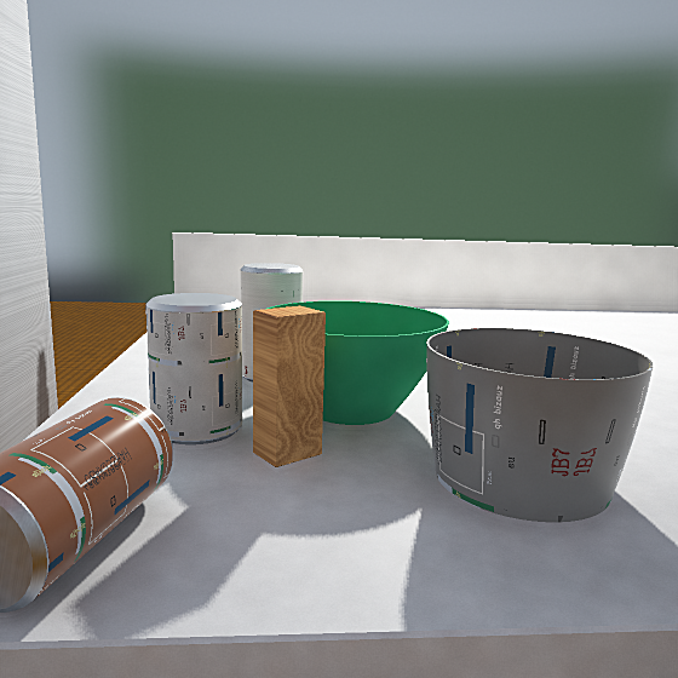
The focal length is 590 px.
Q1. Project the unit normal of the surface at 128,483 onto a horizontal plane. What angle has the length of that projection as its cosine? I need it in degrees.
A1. 6 degrees

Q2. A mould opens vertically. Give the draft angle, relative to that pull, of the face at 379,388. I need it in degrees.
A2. 29 degrees

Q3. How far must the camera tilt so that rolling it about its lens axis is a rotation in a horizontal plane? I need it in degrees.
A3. 77 degrees

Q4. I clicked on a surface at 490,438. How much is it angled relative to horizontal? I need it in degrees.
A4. 82 degrees

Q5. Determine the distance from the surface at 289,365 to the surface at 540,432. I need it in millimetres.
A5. 172 millimeters

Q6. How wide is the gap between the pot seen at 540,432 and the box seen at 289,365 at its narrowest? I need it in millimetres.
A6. 74 millimeters

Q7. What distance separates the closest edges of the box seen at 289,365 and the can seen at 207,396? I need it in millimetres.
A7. 33 millimeters

